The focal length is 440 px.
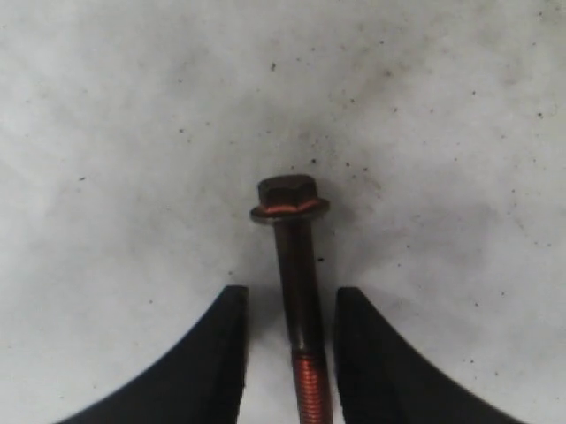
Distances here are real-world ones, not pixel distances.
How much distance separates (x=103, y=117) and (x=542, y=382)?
0.146 meters

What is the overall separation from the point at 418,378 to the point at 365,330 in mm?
17

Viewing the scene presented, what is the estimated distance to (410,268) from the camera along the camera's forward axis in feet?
0.407

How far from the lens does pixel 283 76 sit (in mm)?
116

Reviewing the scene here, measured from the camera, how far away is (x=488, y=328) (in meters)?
0.126

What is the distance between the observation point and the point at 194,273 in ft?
0.416

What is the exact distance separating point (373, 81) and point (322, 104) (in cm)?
1.5

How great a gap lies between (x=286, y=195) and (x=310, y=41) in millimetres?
42

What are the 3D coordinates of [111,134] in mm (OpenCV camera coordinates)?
(-47, -16, 121)

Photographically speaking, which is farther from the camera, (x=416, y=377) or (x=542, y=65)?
(x=542, y=65)

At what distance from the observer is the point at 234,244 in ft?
0.409

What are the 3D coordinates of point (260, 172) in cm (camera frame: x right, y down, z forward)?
(-0.6, -0.6, 12.1)

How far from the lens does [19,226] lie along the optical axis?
126 millimetres

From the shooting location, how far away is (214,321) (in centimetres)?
9.3

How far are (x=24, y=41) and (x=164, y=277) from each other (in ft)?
0.243

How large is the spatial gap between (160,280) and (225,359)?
0.053m

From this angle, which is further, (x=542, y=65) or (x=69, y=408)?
(x=69, y=408)

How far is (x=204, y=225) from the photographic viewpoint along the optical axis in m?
0.124

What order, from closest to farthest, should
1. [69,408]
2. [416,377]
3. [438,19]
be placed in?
[416,377] → [438,19] → [69,408]

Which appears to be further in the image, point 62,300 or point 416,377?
point 62,300

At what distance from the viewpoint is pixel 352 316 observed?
0.097 meters

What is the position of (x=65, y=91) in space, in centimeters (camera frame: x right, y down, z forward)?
(-5.9, -2.8, 11.9)

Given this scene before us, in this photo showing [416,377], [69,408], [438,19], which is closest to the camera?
[416,377]
